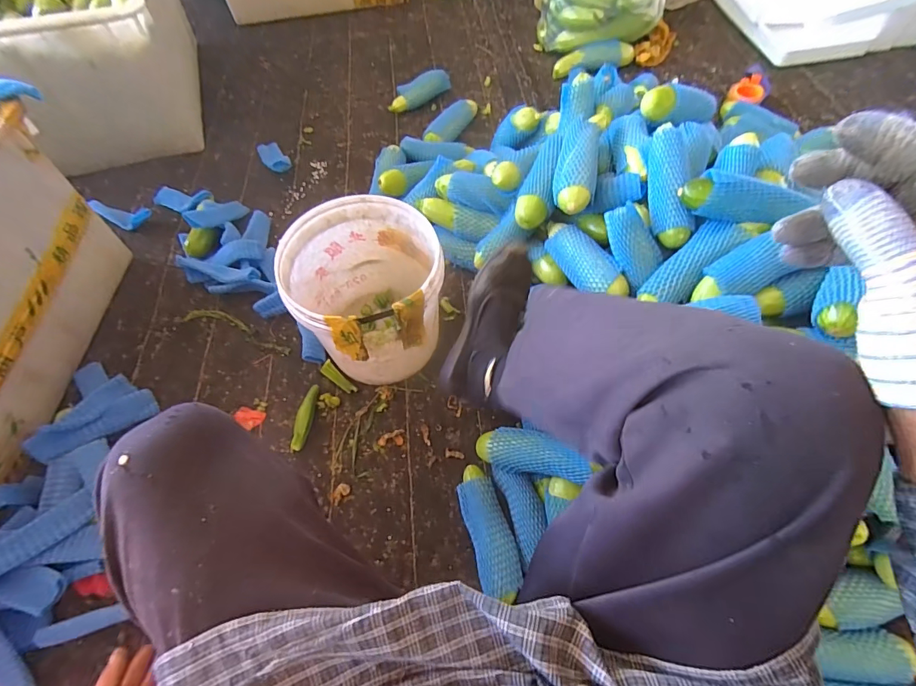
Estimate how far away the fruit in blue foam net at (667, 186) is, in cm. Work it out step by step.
Opposite edges: (665, 124), (673, 250)
Real span ~ 20.2 cm
Apparent span = sqrt((673 - 665)**2 + (250 - 124)**2) = 126 px
Focal length ~ 440 px
Distance from the camera = focal length * real span / apparent span = 440 * 20.2 / 126 = 70.5 cm
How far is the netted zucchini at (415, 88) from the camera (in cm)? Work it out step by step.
Opposite edges: (388, 108), (449, 75)
Real span ~ 20.1 cm
Apparent span = sqrt((449 - 388)**2 + (108 - 75)**2) = 69 px
Distance from the camera = focal length * real span / apparent span = 440 * 20.1 / 69 = 128.2 cm
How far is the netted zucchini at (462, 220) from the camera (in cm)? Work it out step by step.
Opposite edges: (417, 205), (493, 229)
Real span ~ 16.8 cm
Apparent span = sqrt((493 - 417)**2 + (229 - 205)**2) = 80 px
Distance from the camera = focal length * real span / apparent span = 440 * 16.8 / 80 = 92.4 cm
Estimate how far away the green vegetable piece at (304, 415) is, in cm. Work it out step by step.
Opposite edges: (314, 384), (294, 452)
Real span ~ 12.9 cm
Apparent span = sqrt((314 - 294)**2 + (452 - 384)**2) = 71 px
Distance from the camera = focal length * real span / apparent span = 440 * 12.9 / 71 = 79.9 cm
